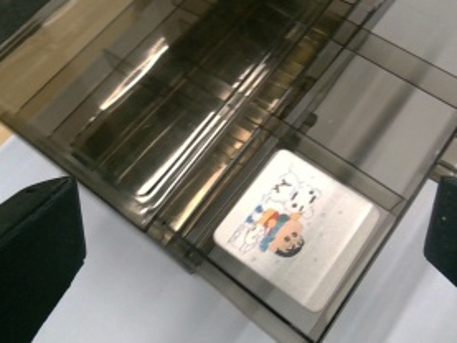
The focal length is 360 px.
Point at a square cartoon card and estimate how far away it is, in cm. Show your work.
Location: (296, 230)
Opposite edges: (264, 276), (332, 179)
Size in the image = √((332 − 264)² + (276 − 179)²) = 118 px
Physical size ≈ 5.6 cm
Distance = focal length × physical size ÷ size in the image = 360 × 5.6 ÷ 118 = 17.1 cm
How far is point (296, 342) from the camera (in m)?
0.132
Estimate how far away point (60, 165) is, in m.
0.154
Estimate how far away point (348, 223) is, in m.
0.159
